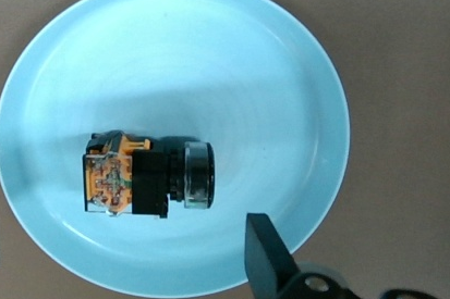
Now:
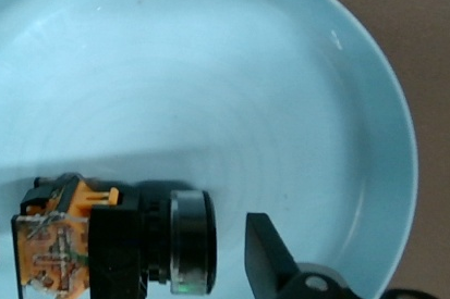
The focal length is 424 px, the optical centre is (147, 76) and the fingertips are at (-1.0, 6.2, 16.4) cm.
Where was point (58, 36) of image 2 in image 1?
[110, 38]
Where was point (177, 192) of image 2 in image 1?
[189, 143]
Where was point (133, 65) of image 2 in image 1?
[160, 57]
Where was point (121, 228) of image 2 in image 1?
[153, 164]
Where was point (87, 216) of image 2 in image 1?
[131, 155]
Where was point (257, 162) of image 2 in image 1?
[244, 123]
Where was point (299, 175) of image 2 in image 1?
[273, 132]
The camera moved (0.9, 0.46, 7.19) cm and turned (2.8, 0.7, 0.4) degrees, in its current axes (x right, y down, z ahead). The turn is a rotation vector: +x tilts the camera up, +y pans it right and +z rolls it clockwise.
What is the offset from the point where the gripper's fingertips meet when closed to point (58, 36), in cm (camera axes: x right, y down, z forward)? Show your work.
Same point in image 1: (110, 38)
Lens distortion: small
Without the rotation = (110, 38) rotated by (-2.8, -0.7, -0.4) degrees = (105, 59)
Disparity in x = 105 - 58 = 47 px
Pixels from centre = 105 - 147 = -42 px
Depth = (focal length * move right - pixels from centre * move ahead) / disparity = (424 * 0.9 - (-42) * 7.19) / 47 = (381.6 - (-301.98)) / 47 = 683.58 / 47 = 14.5 cm
Right of the camera = (x - centre x) * depth / focal length = (58 - 147) * 14.5 / 424 = -3.0 cm
Down from the camera = (y - centre y) * depth / focal length = (36 - 76) * 14.5 / 424 = -1.4 cm
Offset = (right, down, depth) - fingertips = (-3.0, -1.4, 14.5) - (-1.0, 6.2, 16.4) = (-2.0, -7.6, -1.9) cm
Between the fingers? no
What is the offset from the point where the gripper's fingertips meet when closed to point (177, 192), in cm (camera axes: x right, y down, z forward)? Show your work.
Same point in image 1: (189, 143)
Lens distortion: small
Without the rotation = (189, 143) rotated by (-2.8, -0.7, -0.4) degrees = (185, 164)
Disparity in y = 164 - 192 = -28 px
Pixels from centre = 164 - 76 = 88 px
Depth = (focal length * move down - pixels from centre * move ahead) / disparity = (424 * 0.46 - 88 * 7.19) / (-28) = (195.04 - 632.72) / (-28) = -437.68 / (-28) = 15.6 cm
Right of the camera = (x - centre x) * depth / focal length = (177 - 147) * 15.6 / 424 = 1.1 cm
Down from the camera = (y - centre y) * depth / focal length = (192 - 76) * 15.6 / 424 = 4.3 cm
Offset = (right, down, depth) - fingertips = (1.1, 4.3, 15.6) - (-1.0, 6.2, 16.4) = (2.1, -1.9, -0.8) cm
Between the fingers? no
